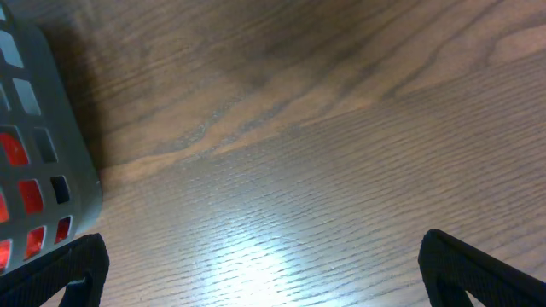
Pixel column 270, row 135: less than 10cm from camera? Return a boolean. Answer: false
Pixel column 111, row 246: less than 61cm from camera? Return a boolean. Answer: true
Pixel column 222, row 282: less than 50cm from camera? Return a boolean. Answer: true
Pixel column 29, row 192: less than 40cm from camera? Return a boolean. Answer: true
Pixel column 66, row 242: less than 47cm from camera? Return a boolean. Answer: true
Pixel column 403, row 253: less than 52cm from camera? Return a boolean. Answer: true
